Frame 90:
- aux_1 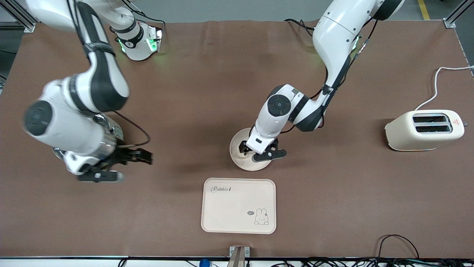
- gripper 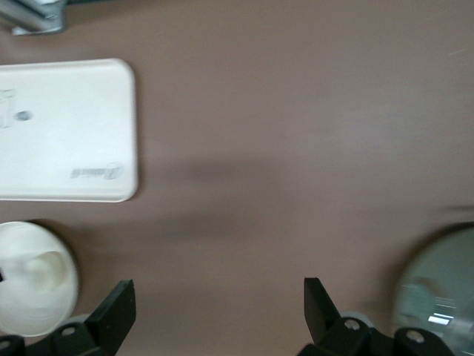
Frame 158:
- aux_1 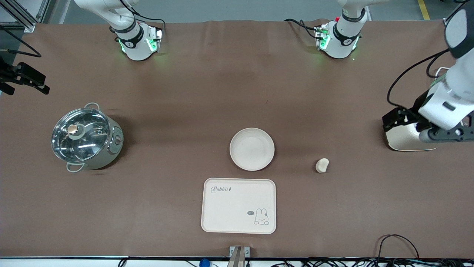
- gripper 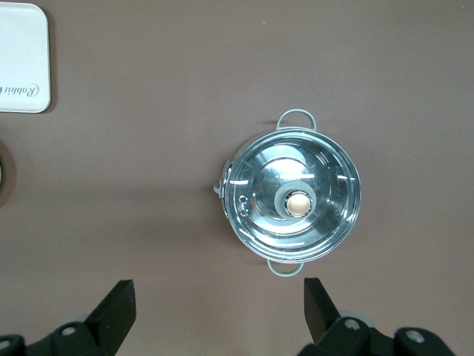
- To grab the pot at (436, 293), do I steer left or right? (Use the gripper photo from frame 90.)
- To center on the pot at (436, 293), the arm must translate right.
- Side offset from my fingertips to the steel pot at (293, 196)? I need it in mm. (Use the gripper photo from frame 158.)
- Measured sideways from the fingers, the position of the steel pot at (293, 196) is 102 millimetres to the right.
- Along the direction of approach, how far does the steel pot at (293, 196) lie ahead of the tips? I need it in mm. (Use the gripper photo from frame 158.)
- Looking down the gripper's axis, the fingertips are behind the steel pot at (293, 196) by 299 millimetres.
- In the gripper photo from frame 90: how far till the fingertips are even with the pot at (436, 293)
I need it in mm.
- The gripper's remaining advance to be level with the pot at (436, 293) is 159 millimetres.
